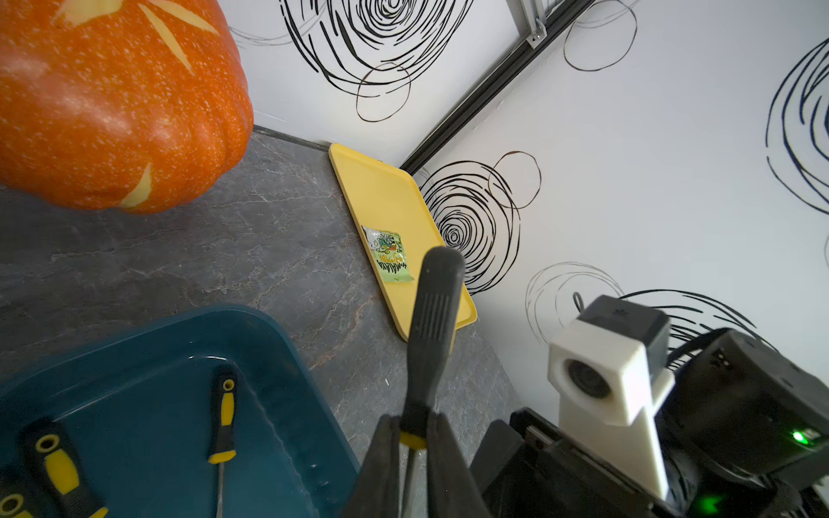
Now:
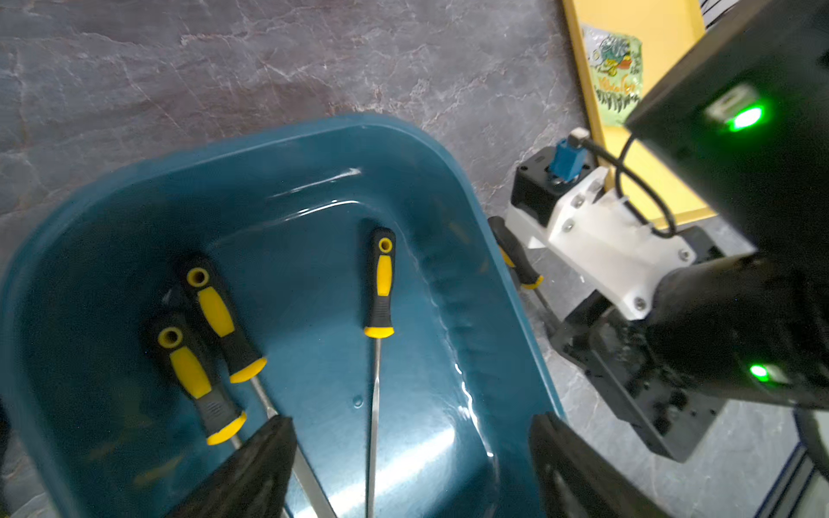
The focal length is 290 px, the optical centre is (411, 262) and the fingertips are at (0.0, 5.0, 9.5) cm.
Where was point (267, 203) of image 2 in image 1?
[123, 370]
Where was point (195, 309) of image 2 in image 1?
[40, 472]
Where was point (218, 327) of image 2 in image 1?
[62, 486]
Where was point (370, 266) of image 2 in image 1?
[216, 405]
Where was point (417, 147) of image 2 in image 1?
[254, 319]
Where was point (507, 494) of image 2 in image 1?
out of view
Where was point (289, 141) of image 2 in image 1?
[147, 333]
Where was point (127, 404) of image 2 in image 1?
out of view
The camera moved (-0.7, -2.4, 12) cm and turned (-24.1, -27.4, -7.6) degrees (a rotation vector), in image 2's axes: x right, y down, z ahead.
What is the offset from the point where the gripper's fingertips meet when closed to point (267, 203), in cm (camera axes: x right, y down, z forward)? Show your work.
Same point in image 1: (123, 370)
Lens distortion: small
Without the rotation = (123, 370) rotated by (24.1, 27.4, 7.6) degrees = (324, 211)
Parallax in x = 324 - 267 = 57 px
Pixels from centre = 324 - 411 = -87 px
Depth = (focal length * move right - pixels from centre * move ahead) / parallax = (290 * (-0.7) - (-87) * 12) / 57 = (-203 - (-1044)) / 57 = 841 / 57 = 14.8 cm
Right of the camera ≈ -7.3 cm
Down from the camera ≈ -2.8 cm
From the fingertips = (right, down, depth) - fingertips = (-7.3, -2.8, 14.8) - (0.0, 5.0, 9.5) = (-7.3, -7.8, 5.3) cm
Is that point where the fingertips would close? no
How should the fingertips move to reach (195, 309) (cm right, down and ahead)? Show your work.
Same point in image 1: (40, 472)
Lens distortion: small
Without the rotation = (40, 472) rotated by (24.1, 27.4, 7.6) degrees = (292, 264)
Parallax in x = 292 - 195 = 97 px
Pixels from centre = 292 - 411 = -119 px
Depth = (focal length * move right - pixels from centre * move ahead) / parallax = (290 * (-0.7) - (-119) * 12) / 97 = (-203 - (-1428)) / 97 = 1225 / 97 = 12.6 cm
Right of the camera ≈ -9.4 cm
Down from the camera ≈ 1.9 cm
From the fingertips = (right, down, depth) - fingertips = (-9.4, 1.9, 12.6) - (0.0, 5.0, 9.5) = (-9.4, -3.1, 3.1) cm
Is that point where the fingertips would close? no
